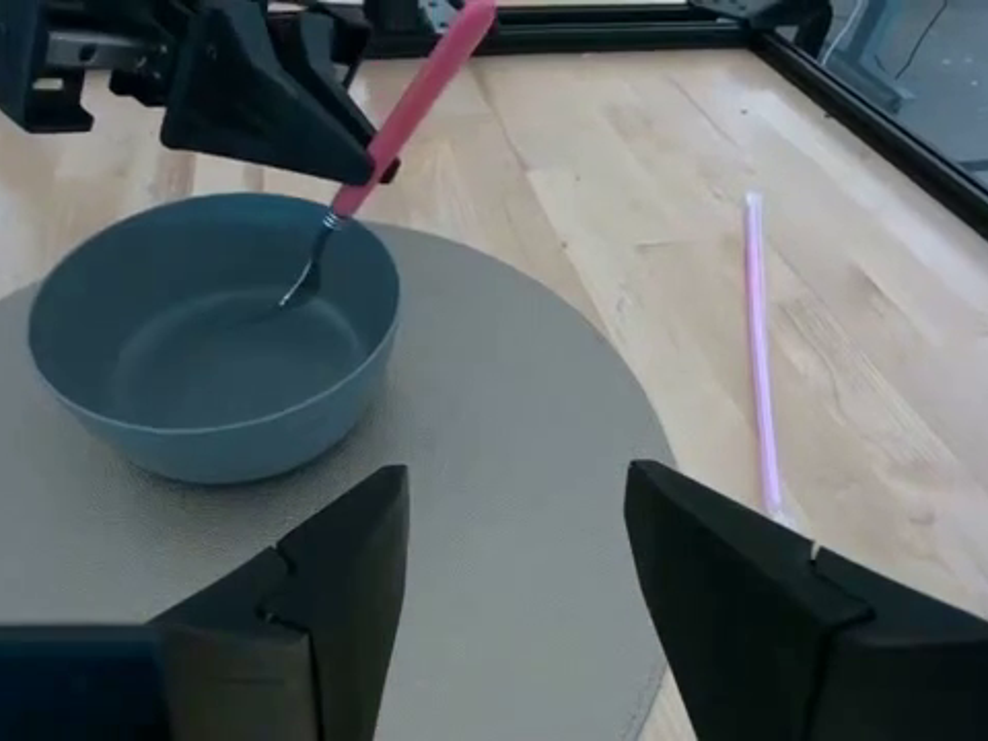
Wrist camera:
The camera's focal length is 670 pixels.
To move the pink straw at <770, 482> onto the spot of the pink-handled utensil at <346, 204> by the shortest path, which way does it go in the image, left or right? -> left
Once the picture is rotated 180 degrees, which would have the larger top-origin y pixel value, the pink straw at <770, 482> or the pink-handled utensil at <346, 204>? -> the pink-handled utensil
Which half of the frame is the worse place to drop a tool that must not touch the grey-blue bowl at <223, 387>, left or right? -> left
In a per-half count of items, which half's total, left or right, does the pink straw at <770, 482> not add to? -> left
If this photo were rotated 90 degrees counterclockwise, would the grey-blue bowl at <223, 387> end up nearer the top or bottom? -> bottom
